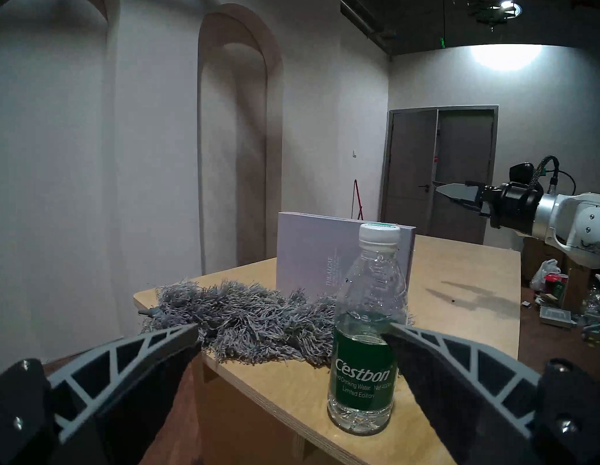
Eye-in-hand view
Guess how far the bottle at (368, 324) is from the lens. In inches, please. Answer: 8.3 in.
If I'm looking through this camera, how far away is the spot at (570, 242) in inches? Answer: 14.2 in.
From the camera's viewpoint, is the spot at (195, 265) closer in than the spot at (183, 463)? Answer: Nope.
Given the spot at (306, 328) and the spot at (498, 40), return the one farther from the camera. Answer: The spot at (498, 40).
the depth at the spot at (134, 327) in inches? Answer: 59.9 in.
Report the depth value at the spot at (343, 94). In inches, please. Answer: 130.4 in.
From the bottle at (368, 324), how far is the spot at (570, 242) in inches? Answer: 15.3 in.
